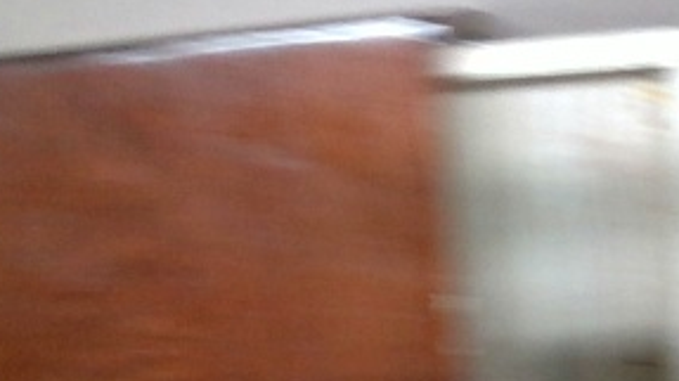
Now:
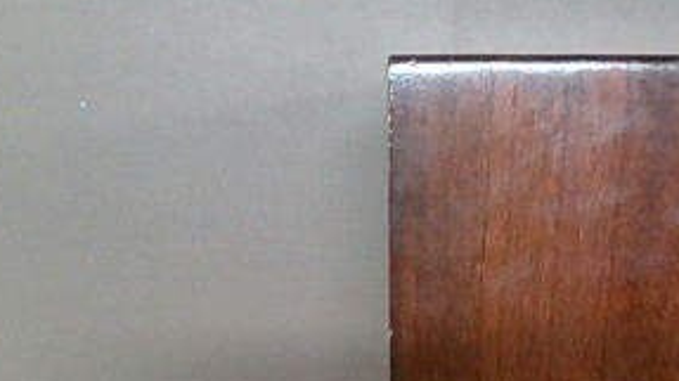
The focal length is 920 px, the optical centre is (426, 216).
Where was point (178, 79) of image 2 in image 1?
out of view
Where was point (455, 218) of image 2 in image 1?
out of view
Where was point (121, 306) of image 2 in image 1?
out of view
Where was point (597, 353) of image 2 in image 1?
out of view
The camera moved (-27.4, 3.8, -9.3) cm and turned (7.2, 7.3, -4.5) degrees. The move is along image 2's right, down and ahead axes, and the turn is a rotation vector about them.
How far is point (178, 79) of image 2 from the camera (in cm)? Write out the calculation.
In image 1: out of view, so can't triangulate
Estimated depth: about 58.1 cm
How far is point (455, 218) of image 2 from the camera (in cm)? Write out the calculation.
In image 1: out of view, so can't triangulate
Estimated depth: about 37.6 cm
